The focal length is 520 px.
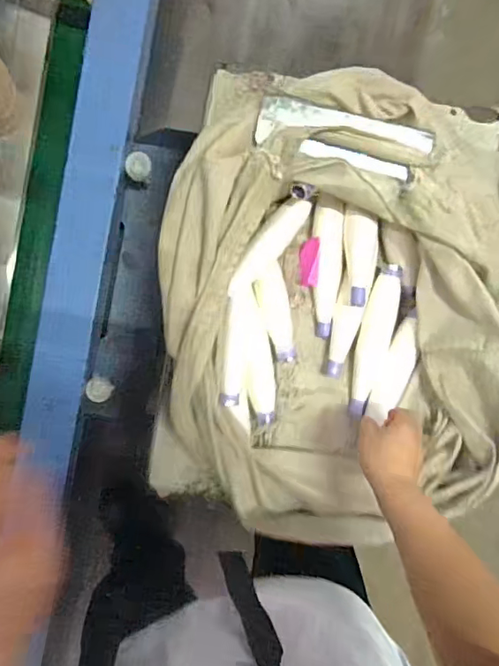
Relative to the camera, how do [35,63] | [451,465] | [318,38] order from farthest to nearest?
[318,38]
[35,63]
[451,465]

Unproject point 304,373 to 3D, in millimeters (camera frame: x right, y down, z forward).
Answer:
(72, 55, 714)

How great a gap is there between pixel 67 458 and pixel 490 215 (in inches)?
30.76

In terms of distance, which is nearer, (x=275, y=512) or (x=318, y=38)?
(x=275, y=512)

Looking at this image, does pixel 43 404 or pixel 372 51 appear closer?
pixel 43 404

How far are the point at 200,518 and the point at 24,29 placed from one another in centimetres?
97.1

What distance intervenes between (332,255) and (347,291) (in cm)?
5.0

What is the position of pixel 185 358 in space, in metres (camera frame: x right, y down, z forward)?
(-0.075, 0.030, 0.595)

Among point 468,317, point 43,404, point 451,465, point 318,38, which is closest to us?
point 468,317

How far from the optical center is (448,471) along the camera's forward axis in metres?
0.719

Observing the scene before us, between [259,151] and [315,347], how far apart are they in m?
0.264

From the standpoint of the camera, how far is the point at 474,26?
1.248m

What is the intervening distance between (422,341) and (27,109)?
882 millimetres

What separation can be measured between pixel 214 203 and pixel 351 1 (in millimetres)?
951

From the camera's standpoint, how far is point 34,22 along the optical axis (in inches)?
39.52

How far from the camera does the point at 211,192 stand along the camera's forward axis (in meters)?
0.574

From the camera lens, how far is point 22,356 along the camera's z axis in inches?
42.07

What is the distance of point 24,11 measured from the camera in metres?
0.992

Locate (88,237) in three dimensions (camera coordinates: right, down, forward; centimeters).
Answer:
(-29.7, -17.5, 93.9)

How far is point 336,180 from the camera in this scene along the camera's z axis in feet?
1.970

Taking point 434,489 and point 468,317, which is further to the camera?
point 434,489

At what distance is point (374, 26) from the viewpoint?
126.7 cm

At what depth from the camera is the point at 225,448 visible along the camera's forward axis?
635 millimetres
